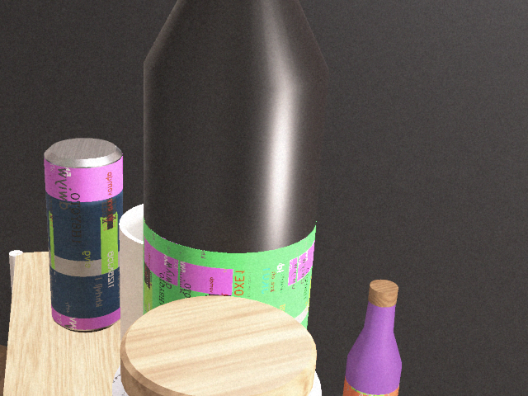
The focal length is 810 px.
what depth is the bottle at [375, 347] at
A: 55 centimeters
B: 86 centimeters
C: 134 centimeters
B
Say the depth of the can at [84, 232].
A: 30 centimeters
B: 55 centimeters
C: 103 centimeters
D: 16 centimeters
B
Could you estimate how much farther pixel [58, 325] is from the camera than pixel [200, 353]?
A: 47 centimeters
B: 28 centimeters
B
